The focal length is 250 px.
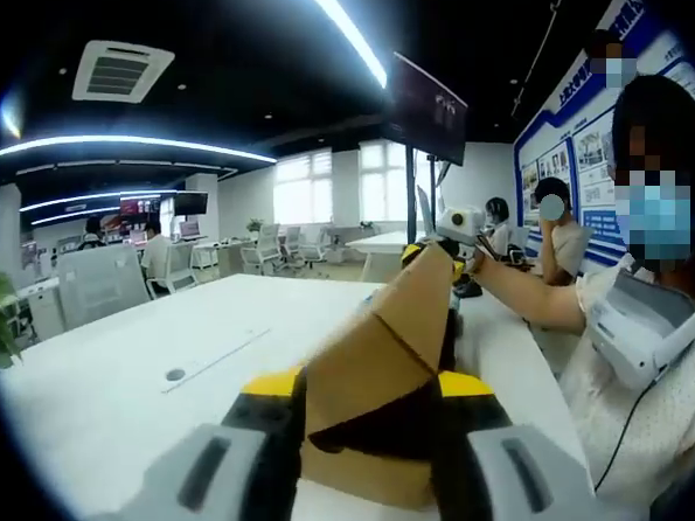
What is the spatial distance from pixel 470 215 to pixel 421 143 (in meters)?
0.552

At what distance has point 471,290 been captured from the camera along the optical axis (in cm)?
65.9

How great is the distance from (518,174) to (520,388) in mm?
4471

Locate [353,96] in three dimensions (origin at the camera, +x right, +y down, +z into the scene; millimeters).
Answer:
(45, -2234, 2806)

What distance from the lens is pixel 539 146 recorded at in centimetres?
226.6

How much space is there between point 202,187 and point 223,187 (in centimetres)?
65.8

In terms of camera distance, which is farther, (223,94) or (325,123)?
(325,123)

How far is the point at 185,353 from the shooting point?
0.393 m

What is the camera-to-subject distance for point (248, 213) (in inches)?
219.61

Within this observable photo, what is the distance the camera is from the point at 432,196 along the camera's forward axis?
1.656 meters

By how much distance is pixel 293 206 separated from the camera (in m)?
5.240

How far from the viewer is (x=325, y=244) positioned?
4.425 m

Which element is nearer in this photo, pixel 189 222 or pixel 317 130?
pixel 189 222

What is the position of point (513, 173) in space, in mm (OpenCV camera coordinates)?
(3002, -1631, 3544)

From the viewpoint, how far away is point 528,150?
2.699m

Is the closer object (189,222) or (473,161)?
(189,222)

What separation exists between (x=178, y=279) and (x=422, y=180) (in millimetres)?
4069
